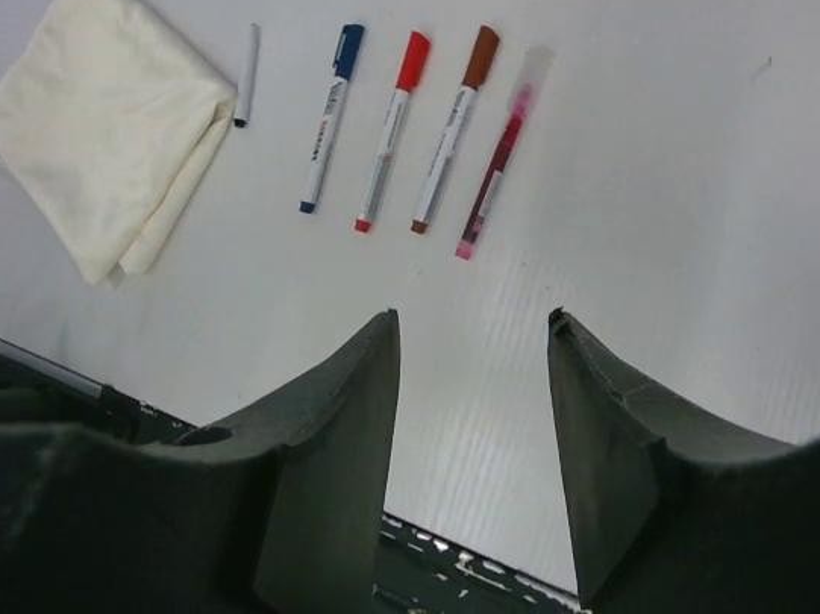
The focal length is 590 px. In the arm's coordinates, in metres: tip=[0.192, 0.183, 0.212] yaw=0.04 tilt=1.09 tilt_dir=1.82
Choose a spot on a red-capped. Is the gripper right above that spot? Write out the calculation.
Red-capped: at (417, 52)
Where the gripper would land: (608, 335)
Offset right in the image ≈ -0.119 m
Offset up in the image ≈ 0.190 m
Image right, in the arm's axes = (cos(yaw), sin(yaw)) = (cos(0.04), sin(0.04)) = (0.999, 0.040)
Image up, in the arm's axes = (-sin(yaw), cos(yaw)) = (-0.040, 0.999)
Move = offset right × image right + offset up × image up = -0.119 × (0.999, 0.040) + 0.190 × (-0.040, 0.999) = (-0.126, 0.185) m
Target = tip + move = (0.192, 0.183) + (-0.126, 0.185) = (0.066, 0.368) m
Length of the move = √((-0.126)² + 0.185²) = 0.224 m
Lined up (within 0.02 m)? 0.224 ≥ 0.02, so no
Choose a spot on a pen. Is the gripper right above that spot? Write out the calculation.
Pen: at (350, 38)
Where the gripper would land: (608, 335)
Offset right in the image ≈ -0.172 m
Offset up in the image ≈ 0.211 m
Image right, in the arm's axes = (cos(yaw), sin(yaw)) = (cos(0.04), sin(0.04)) = (0.999, 0.040)
Image up, in the arm's axes = (-sin(yaw), cos(yaw)) = (-0.040, 0.999)
Move = offset right × image right + offset up × image up = -0.172 × (0.999, 0.040) + 0.211 × (-0.040, 0.999) = (-0.180, 0.204) m
Target = tip + move = (0.192, 0.183) + (-0.180, 0.204) = (0.012, 0.387) m
Length of the move = √((-0.180)² + 0.204²) = 0.272 m
Lined up (within 0.02 m)? 0.272 ≥ 0.02, so no
